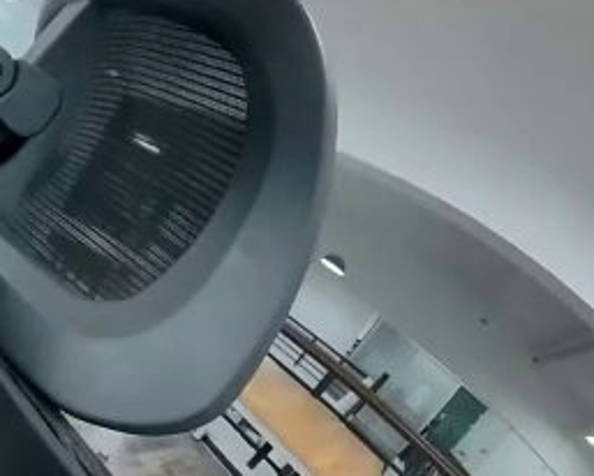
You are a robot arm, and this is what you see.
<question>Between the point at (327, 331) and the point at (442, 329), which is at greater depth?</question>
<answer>The point at (327, 331)</answer>
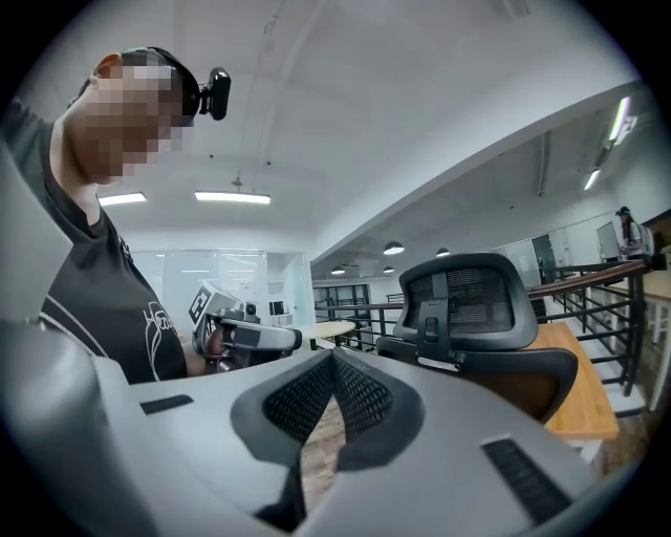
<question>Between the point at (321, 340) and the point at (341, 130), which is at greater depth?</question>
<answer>The point at (321, 340)</answer>
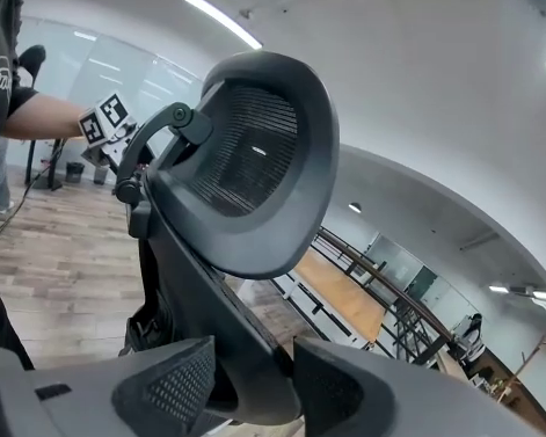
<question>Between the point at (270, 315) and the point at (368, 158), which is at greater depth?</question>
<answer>The point at (368, 158)</answer>
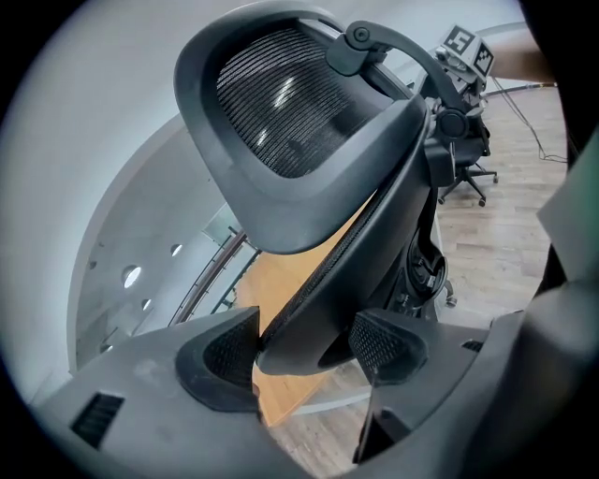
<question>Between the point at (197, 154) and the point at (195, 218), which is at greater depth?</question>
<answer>The point at (195, 218)</answer>
